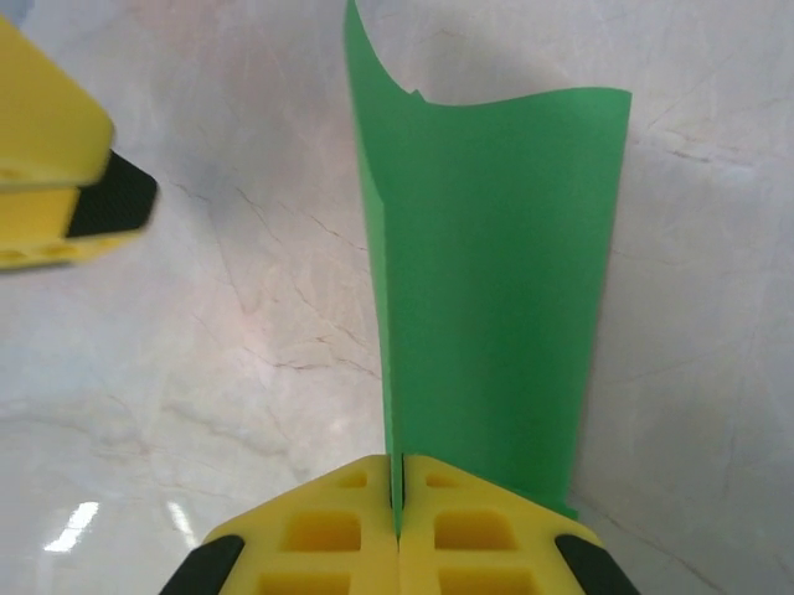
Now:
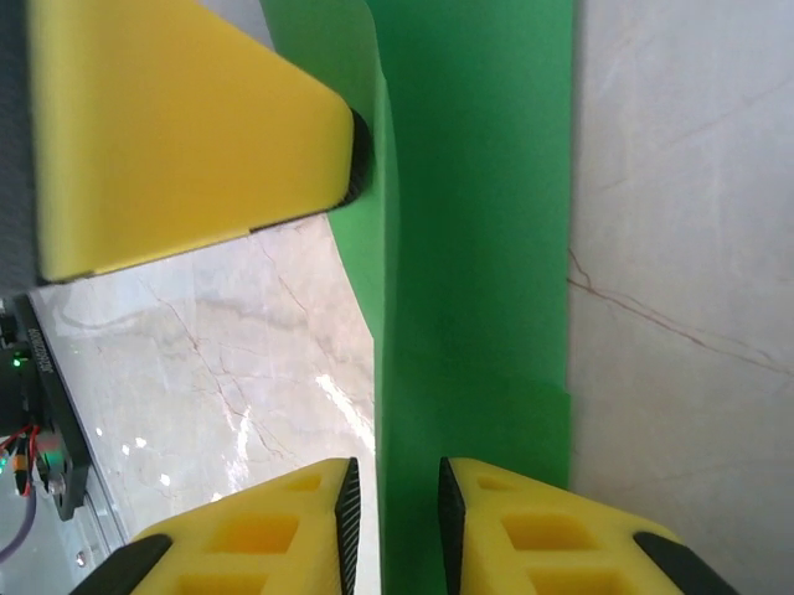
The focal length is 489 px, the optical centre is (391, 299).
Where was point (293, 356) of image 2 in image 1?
[263, 481]
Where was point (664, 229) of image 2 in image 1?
[600, 438]
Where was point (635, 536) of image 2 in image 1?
on the gripper
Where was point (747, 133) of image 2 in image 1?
[653, 389]
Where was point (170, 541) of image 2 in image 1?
on the gripper
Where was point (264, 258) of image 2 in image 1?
[255, 386]
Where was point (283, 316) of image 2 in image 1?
[262, 442]
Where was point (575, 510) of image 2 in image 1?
on the gripper
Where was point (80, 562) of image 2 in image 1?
out of view
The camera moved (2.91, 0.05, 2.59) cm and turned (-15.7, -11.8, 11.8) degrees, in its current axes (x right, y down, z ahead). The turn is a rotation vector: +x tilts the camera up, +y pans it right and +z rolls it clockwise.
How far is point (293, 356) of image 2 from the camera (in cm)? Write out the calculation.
Same point in image 1: (263, 481)
Lens distortion: small
Corrected for the turn = (263, 481) rotated by (15.7, 11.8, -11.8) degrees = (394, 347)
Disparity in x = 394 - 293 = 101 px
Pixels from centre = 394 - 391 = 3 px
Depth = (focal length * move right - pixels from centre * move ahead) / disparity = (489 * 2.91 - 3 * 2.59) / 101 = (1422.99 - 7.77) / 101 = 1415.22 / 101 = 14.0 cm
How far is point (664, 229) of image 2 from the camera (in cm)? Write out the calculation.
Same point in image 1: (600, 438)
Lens distortion: small
Corrected for the turn = (600, 438) rotated by (15.7, 11.8, -11.8) degrees = (737, 249)
Disparity in x = 737 - 664 = 73 px
Pixels from centre = 737 - 391 = 346 px
Depth = (focal length * move right - pixels from centre * move ahead) / disparity = (489 * 2.91 - 346 * 2.59) / 73 = (1422.99 - 896.14) / 73 = 526.85 / 73 = 7.2 cm
